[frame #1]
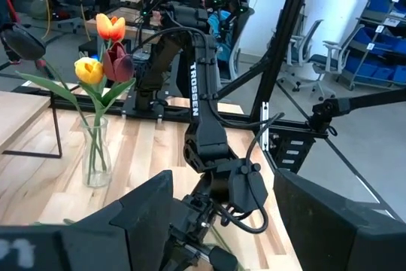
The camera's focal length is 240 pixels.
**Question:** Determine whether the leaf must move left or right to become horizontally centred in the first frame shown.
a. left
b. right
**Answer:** b

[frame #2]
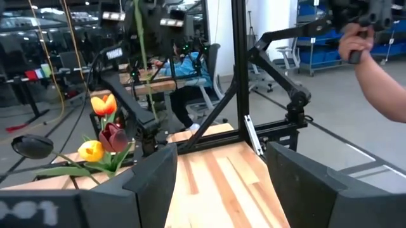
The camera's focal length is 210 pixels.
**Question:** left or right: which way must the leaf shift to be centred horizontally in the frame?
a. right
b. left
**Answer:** a

